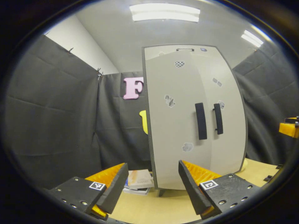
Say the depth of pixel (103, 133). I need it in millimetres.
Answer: I'd say 1082 mm.
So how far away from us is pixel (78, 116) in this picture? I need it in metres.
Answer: About 0.852 m.
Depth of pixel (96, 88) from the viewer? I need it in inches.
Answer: About 47.1 in from the camera.
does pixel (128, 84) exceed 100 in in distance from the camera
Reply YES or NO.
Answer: NO
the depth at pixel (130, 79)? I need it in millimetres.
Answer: It's about 1310 mm away.
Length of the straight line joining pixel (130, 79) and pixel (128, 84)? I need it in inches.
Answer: Just about 3.5 in.
